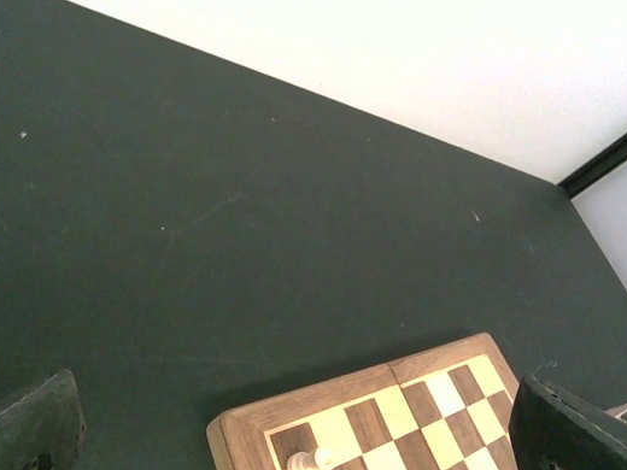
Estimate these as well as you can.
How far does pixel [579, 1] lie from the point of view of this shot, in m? 0.591
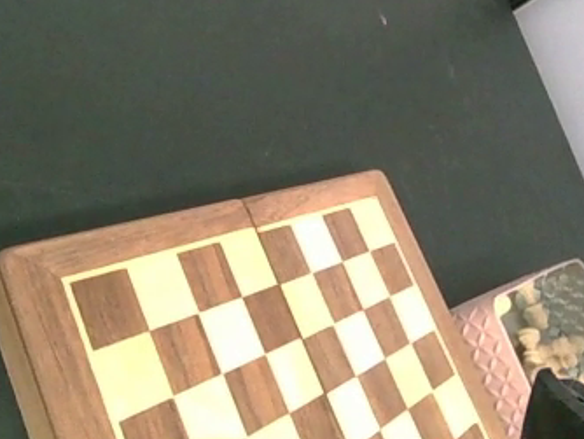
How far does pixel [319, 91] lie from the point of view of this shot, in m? 0.519
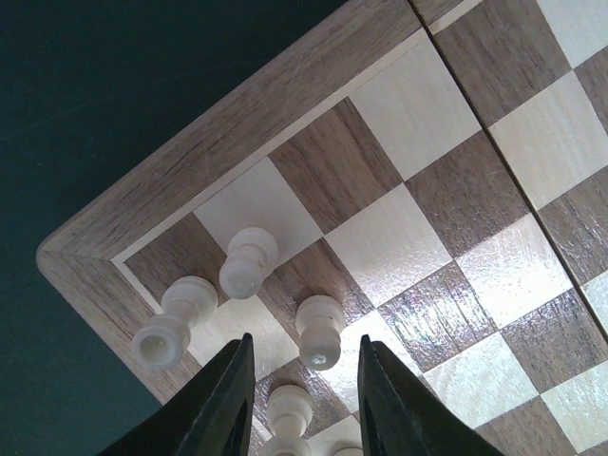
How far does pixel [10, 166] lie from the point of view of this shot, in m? 0.141
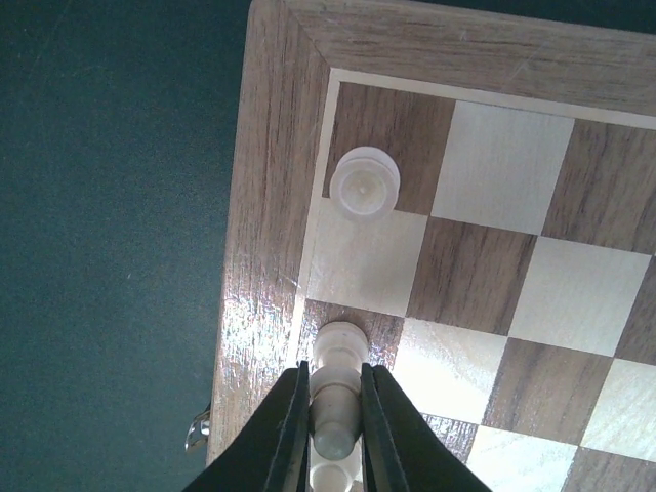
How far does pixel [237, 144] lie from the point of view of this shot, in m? 0.112
